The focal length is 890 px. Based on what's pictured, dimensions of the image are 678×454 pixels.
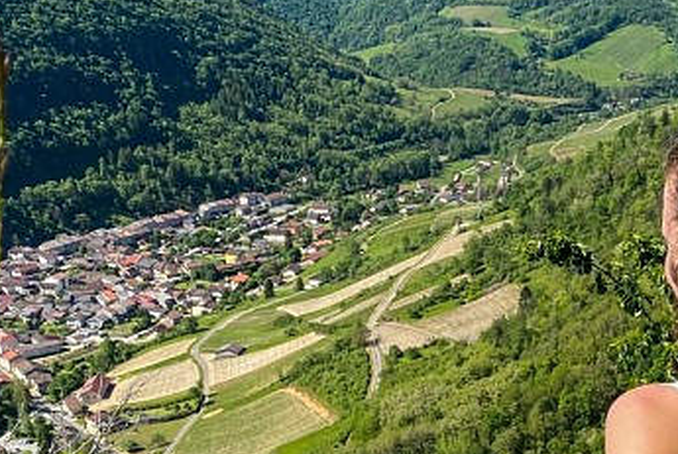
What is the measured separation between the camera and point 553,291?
39.5 m

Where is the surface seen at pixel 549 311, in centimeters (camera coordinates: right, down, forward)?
(885, 356, 3701)

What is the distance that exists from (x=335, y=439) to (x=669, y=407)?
111 feet

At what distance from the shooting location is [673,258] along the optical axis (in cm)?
136

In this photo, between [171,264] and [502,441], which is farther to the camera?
[171,264]

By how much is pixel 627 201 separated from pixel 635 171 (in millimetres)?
3769

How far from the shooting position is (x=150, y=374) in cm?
4400

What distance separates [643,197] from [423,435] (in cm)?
1665

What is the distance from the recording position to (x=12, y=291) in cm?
6174

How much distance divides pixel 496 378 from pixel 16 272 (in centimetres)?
4563

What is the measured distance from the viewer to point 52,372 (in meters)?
45.0

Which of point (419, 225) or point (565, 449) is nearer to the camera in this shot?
point (565, 449)

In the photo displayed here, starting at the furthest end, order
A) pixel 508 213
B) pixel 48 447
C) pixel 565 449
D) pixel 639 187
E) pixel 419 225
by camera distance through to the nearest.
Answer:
pixel 419 225
pixel 508 213
pixel 639 187
pixel 565 449
pixel 48 447

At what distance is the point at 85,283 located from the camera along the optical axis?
210 ft

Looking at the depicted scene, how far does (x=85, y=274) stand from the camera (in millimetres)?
66946

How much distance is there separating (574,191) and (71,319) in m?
31.7

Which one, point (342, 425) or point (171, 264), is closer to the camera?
point (342, 425)

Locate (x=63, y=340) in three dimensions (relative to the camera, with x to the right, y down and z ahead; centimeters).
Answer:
(-1623, 681, 5320)

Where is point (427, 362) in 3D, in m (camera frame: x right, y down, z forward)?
(3.95, 6.03, 39.16)

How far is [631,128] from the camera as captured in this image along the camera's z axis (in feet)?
197

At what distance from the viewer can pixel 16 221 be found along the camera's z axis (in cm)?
7975

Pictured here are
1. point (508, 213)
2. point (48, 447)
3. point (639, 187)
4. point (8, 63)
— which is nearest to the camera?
point (8, 63)

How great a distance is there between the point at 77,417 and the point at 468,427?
989 inches
